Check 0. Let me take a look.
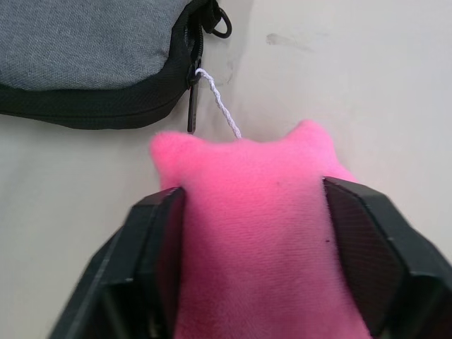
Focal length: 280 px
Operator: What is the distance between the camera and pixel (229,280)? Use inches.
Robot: About 3 inches from the camera.
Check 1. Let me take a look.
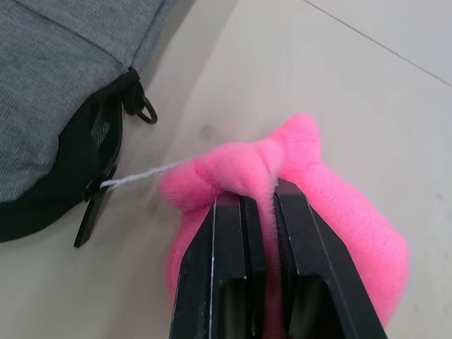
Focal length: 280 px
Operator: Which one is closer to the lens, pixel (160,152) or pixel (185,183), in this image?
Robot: Pixel (185,183) is closer.
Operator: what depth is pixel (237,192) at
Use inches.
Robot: About 3 inches from the camera.
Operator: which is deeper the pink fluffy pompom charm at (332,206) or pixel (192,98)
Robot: Pixel (192,98) lies farther out.
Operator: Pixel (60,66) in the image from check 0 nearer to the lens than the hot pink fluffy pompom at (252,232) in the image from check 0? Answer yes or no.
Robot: No
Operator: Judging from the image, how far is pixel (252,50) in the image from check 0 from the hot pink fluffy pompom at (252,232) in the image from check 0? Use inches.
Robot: Straight line: 5 inches.
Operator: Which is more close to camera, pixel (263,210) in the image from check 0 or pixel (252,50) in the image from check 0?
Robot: The nearer one is pixel (263,210) in the image from check 0.
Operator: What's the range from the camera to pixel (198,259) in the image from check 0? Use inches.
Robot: It's roughly 3 inches from the lens.
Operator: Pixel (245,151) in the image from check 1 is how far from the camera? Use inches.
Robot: Depth: 3 inches.
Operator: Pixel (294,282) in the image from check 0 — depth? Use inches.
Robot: Roughly 3 inches from the viewpoint.
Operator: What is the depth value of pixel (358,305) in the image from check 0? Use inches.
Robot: About 3 inches from the camera.
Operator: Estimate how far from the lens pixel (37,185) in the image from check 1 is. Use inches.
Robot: Around 4 inches.
